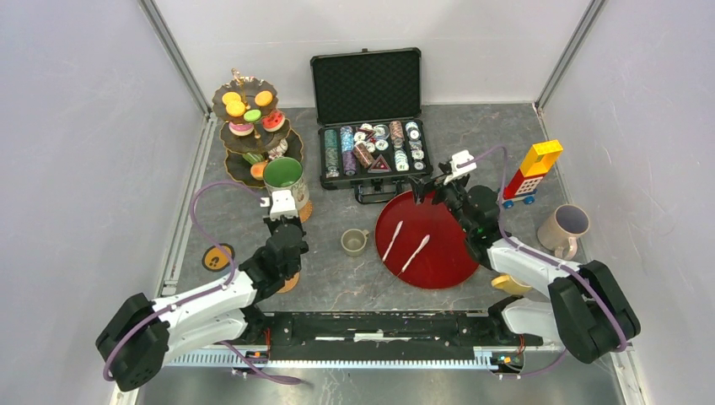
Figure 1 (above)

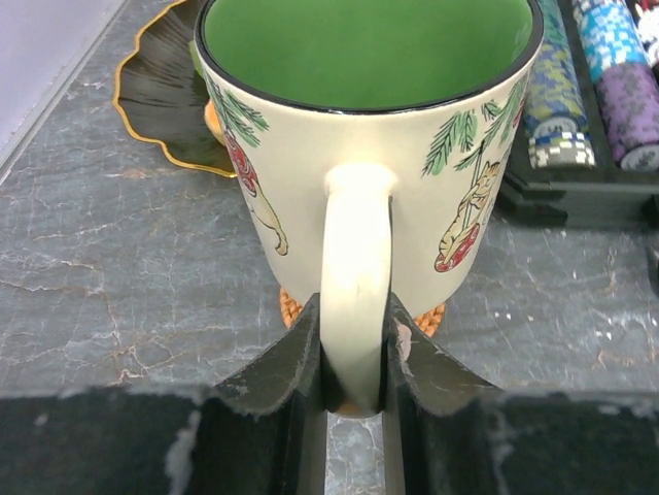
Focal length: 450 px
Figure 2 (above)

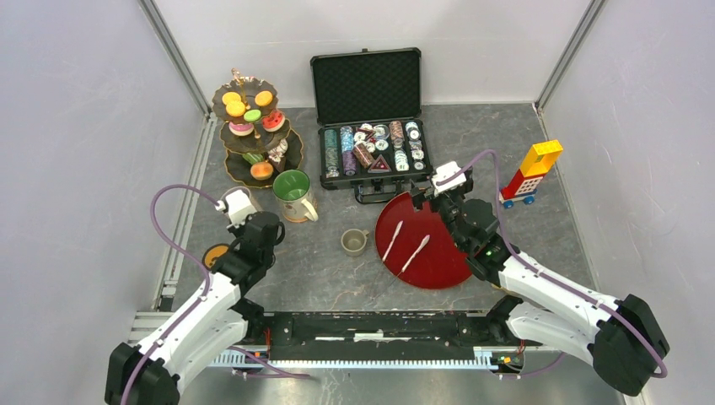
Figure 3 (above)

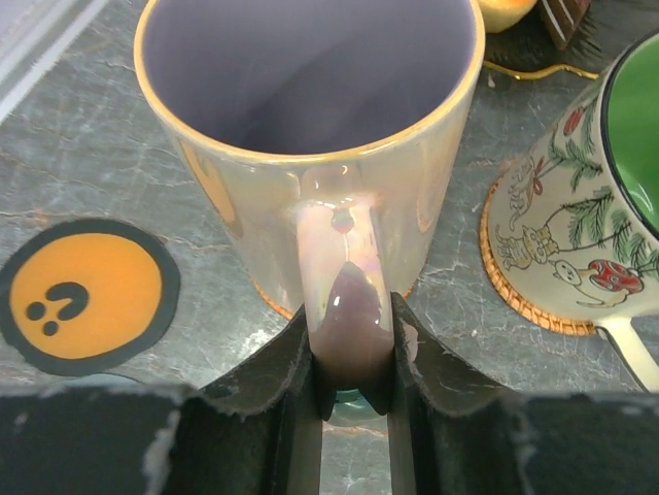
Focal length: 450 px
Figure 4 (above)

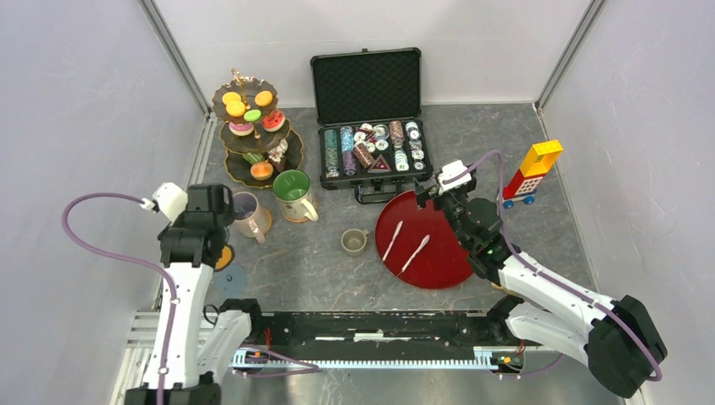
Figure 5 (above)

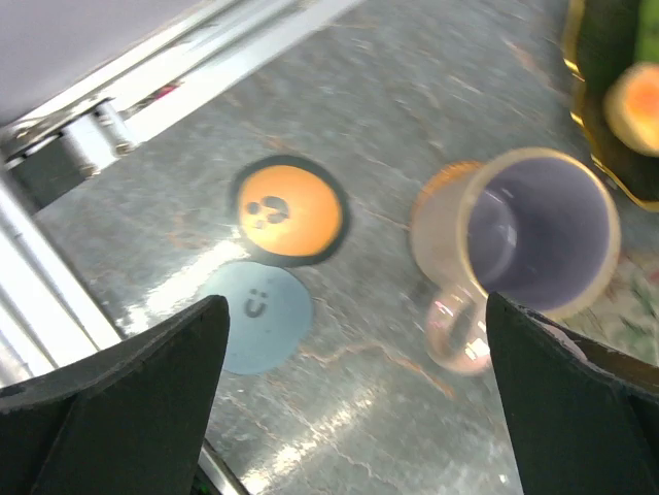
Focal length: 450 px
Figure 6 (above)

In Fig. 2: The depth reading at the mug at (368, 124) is 10cm.
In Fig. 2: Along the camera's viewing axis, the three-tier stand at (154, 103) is 37cm out.
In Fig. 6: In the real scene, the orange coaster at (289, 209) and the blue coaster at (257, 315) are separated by 8cm, point to point.
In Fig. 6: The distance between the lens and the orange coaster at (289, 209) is 33cm.
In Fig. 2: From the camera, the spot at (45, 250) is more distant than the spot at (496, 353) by 7cm.
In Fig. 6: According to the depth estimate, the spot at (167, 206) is 33cm from the camera.
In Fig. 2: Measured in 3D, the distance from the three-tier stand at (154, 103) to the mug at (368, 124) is 31cm.
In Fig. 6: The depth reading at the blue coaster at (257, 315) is 33cm.
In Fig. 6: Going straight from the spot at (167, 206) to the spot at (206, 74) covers 10cm.
